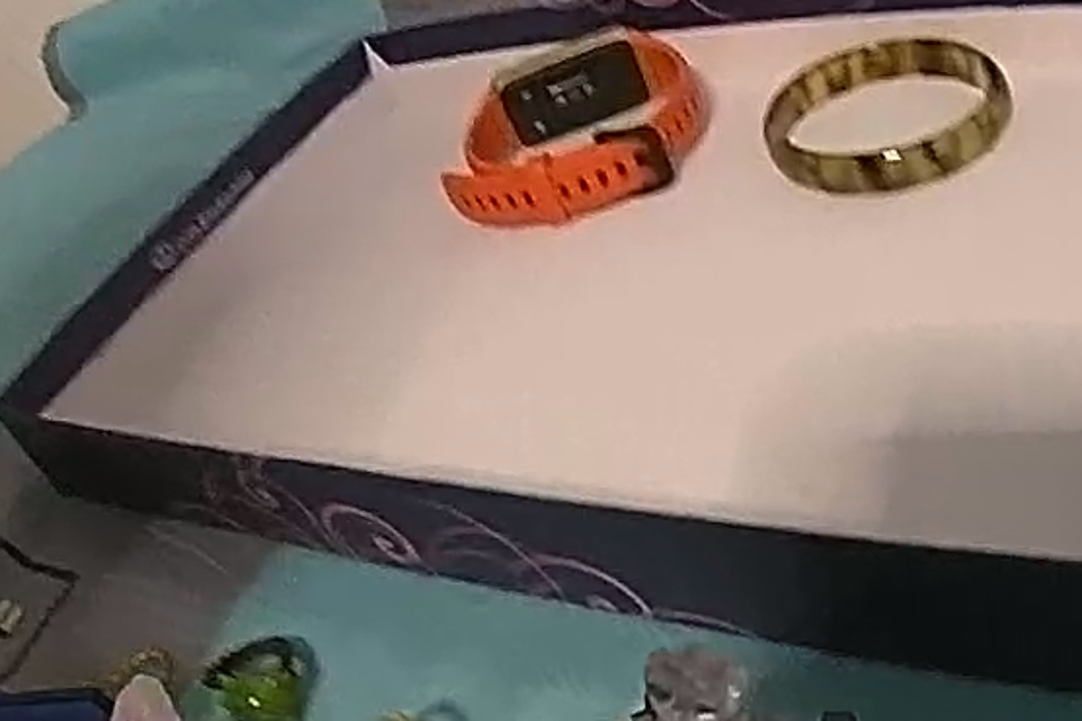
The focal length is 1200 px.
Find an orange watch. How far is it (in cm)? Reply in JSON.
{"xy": [515, 178], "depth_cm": 29.4}
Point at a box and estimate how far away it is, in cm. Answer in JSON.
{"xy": [960, 425], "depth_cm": 21.1}
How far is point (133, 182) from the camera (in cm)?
45.0
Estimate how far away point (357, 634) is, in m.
0.223
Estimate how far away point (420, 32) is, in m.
0.368
